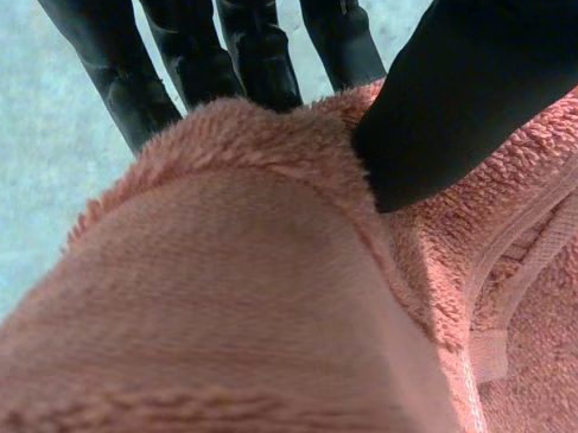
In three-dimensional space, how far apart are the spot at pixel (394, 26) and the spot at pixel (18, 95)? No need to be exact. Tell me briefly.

I'd say 22 in.

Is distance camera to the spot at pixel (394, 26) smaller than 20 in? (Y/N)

N

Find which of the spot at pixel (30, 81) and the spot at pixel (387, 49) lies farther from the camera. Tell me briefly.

The farther one is the spot at pixel (387, 49).

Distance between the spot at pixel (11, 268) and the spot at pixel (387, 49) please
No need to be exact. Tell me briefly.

My estimate is 26 in.

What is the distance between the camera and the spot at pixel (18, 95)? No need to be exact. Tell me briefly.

25 in or so.

